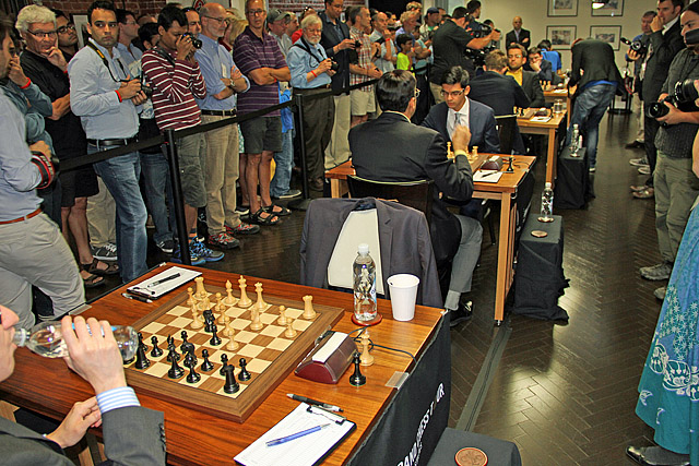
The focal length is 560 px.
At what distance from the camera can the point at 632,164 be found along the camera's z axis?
7.64 meters

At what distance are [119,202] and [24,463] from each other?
10.2 feet

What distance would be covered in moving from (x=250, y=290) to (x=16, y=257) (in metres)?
1.16

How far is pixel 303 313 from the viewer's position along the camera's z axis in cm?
215

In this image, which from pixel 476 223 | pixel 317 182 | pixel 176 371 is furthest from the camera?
pixel 317 182

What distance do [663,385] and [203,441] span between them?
1956mm

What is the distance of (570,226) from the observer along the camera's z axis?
18.4 ft

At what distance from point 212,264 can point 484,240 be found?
250cm

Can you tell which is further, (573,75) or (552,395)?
(573,75)

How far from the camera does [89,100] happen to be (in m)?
3.81

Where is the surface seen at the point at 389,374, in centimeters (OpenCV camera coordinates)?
(13, 46, 181)

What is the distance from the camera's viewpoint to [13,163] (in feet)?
8.16

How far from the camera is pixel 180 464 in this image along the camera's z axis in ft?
5.02

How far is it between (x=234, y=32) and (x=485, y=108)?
10.3 feet

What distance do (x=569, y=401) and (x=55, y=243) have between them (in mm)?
2787

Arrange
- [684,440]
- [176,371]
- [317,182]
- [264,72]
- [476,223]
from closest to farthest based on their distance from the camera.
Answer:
[176,371]
[684,440]
[476,223]
[264,72]
[317,182]

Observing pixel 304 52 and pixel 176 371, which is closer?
pixel 176 371

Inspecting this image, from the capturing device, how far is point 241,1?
8.36 m

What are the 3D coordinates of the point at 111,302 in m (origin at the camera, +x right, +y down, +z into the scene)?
(-1.00, 0.29, 2.38)

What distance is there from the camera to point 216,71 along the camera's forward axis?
5.02 meters

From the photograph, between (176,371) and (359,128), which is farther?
(359,128)

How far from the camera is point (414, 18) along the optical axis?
9.34m

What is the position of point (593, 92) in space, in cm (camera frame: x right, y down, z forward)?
(292, -168, 675)
